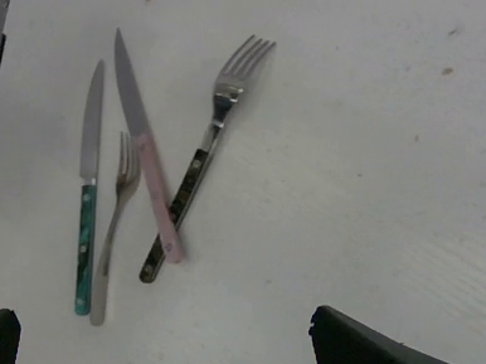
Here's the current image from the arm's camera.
[request] Suppose each object is pasted where the other one was. Is the plain metal fork at (234,74) now to the left or right of the teal-handled knife at (92,120)? Return JSON.
[reply] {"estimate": "left"}
[request] Sweeping your eyes across the image from left to right, which do you reach first, the plain metal fork at (234,74) or the teal-handled knife at (92,120)? Return JSON.
[reply] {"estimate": "the teal-handled knife"}
